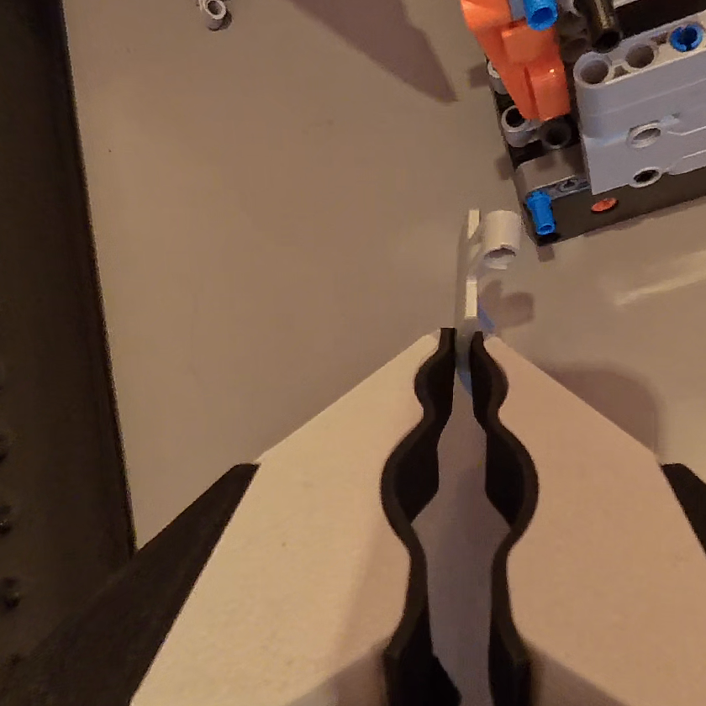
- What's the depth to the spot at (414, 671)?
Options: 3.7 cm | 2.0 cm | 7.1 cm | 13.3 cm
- 7.1 cm
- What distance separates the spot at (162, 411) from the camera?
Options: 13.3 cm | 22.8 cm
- 22.8 cm
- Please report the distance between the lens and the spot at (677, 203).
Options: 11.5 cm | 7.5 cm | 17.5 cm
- 17.5 cm
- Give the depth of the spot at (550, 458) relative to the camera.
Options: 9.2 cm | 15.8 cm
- 9.2 cm
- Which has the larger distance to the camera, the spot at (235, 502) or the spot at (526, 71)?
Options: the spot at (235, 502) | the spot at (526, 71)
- the spot at (526, 71)
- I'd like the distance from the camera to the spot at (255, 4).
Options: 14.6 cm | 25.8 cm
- 25.8 cm
